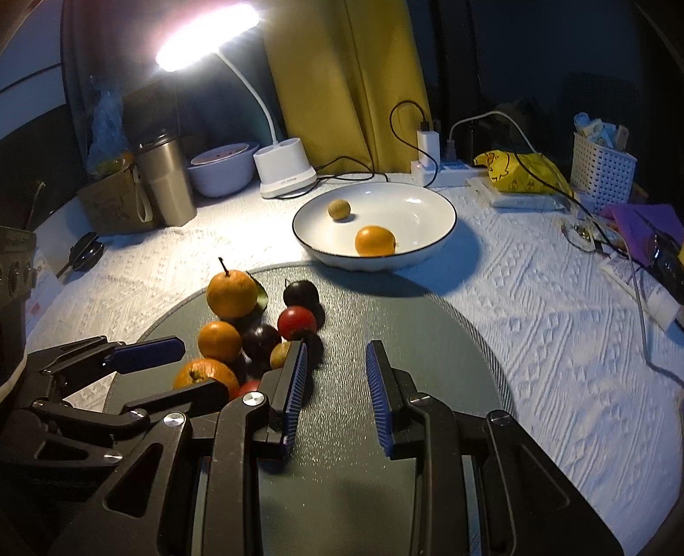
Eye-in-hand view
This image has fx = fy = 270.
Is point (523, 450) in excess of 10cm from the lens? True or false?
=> False
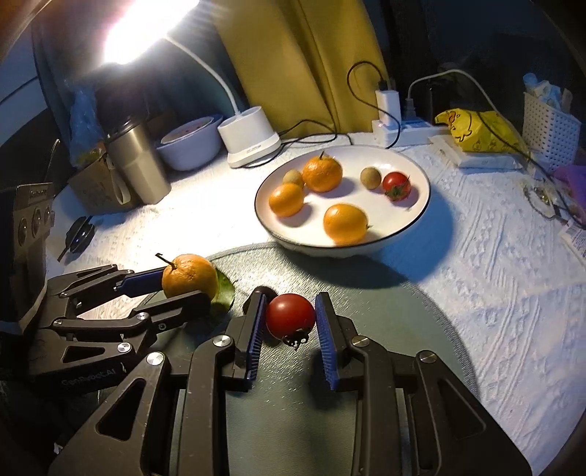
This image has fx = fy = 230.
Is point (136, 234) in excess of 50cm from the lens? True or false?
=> False
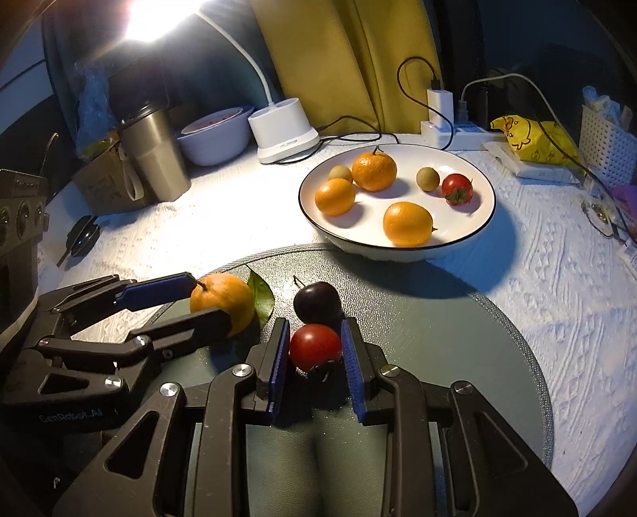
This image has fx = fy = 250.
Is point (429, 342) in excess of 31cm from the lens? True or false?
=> False
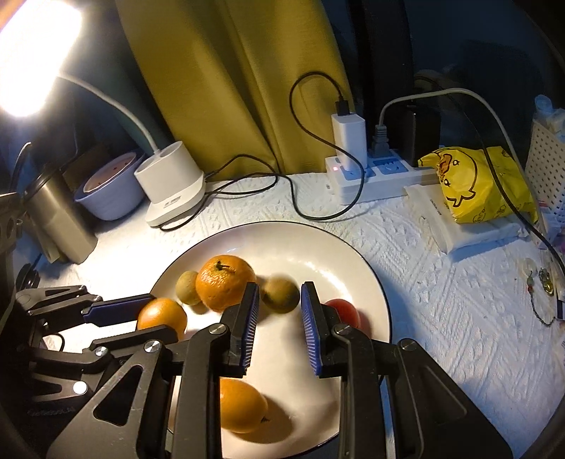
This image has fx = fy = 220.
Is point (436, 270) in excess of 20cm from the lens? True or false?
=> False
